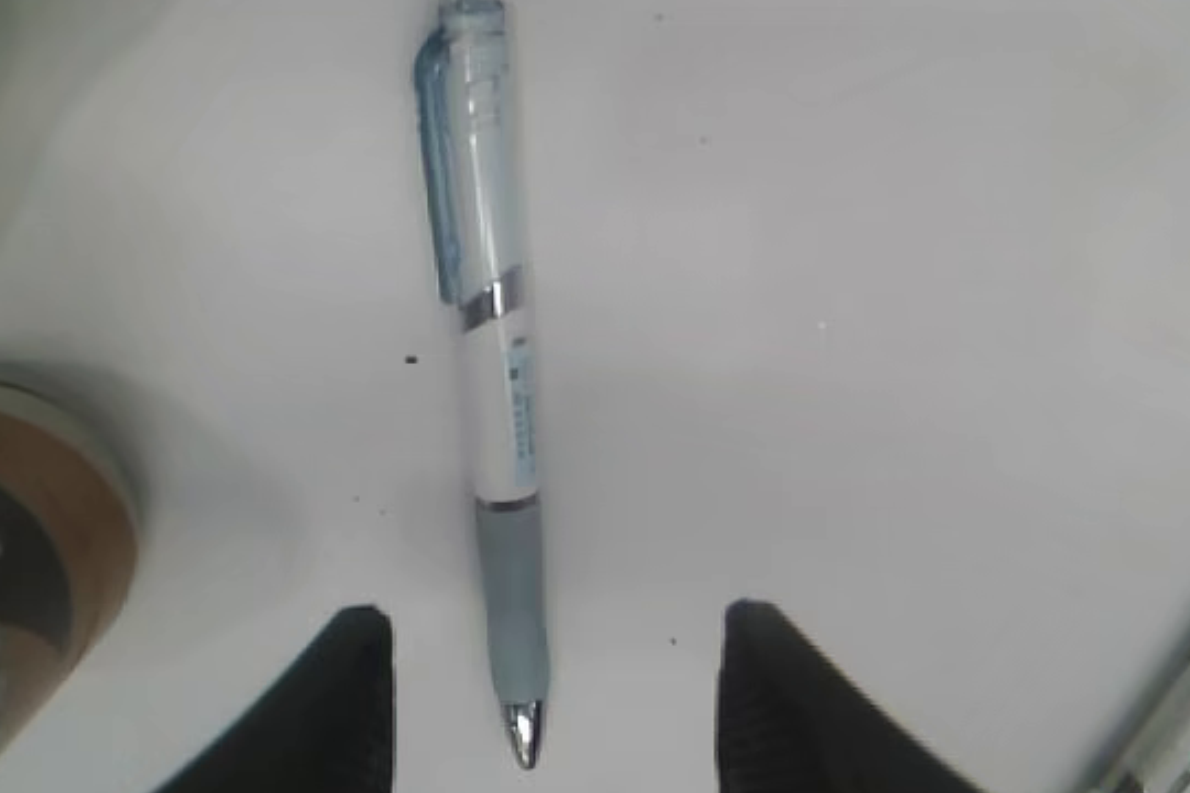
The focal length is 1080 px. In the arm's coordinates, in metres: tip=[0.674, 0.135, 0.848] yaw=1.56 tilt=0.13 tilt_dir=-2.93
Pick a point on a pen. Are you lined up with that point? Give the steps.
Pen: at (1184, 730)
Where the gripper would land: (563, 464)
Error right in the image ≈ 0.116 m
Error up in the image ≈ -0.048 m
Image right, in the arm's axes = (cos(yaw), sin(yaw)) = (cos(1.56), sin(1.56)) = (0.011, 1.000)
Image up, in the arm's axes = (-sin(yaw), cos(yaw)) = (-1.000, 0.011)
Move = error right · image right + error up · image up = 0.116 · (0.011, 1.000) + (-0.048) · (-1.000, 0.011) = (0.049, 0.115) m
New position = tip + move = (0.674, 0.135) + (0.049, 0.115) = (0.723, 0.250) m
Length of the move = √(0.049² + 0.115²) = 0.125 m
Lined up (within 0.02 m)? 0.125 ≥ 0.02, so no
